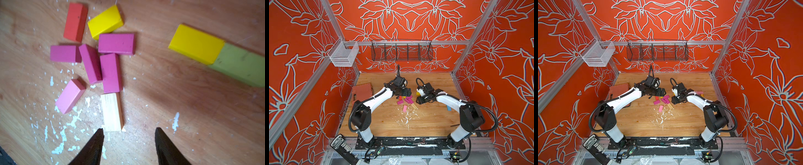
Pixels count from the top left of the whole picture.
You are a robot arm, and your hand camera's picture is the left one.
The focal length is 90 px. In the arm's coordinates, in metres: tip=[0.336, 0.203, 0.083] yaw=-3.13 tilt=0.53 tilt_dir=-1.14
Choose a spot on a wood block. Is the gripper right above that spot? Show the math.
Wood block: pixel (112, 111)
Going straight down, the gripper lands at: (139, 113)
Gap right in the image ≈ -0.047 m
Gap up in the image ≈ 0.003 m
Image right, in the arm's axes = (cos(yaw), sin(yaw)) = (cos(-3.13), sin(-3.13)) = (-1.000, -0.012)
Image up, in the arm's axes = (-sin(yaw), cos(yaw)) = (0.012, -1.000)
Move = gap right × image right + gap up × image up = -0.047 × (-1.000, -0.012) + 0.003 × (0.012, -1.000) = (0.047, -0.002) m
Goal = tip + move = (0.336, 0.203) + (0.047, -0.002) = (0.383, 0.201) m
Distance to move = √(0.047² + (-0.002)²) = 0.047 m
Lined up (within 0.02 m)? 0.047 ≥ 0.02, so no
